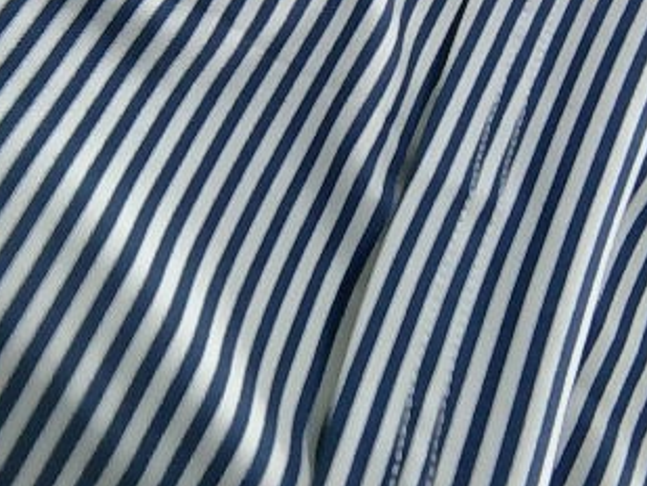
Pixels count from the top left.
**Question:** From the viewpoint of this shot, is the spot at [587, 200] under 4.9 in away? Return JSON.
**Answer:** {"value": false}

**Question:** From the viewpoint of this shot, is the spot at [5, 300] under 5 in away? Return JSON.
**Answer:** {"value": false}

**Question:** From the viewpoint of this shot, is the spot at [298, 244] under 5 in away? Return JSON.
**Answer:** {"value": false}

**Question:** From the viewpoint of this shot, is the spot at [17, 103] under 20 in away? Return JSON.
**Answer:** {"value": true}

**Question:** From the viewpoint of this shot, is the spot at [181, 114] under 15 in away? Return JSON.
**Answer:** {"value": true}

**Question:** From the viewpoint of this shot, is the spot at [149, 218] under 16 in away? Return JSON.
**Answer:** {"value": true}

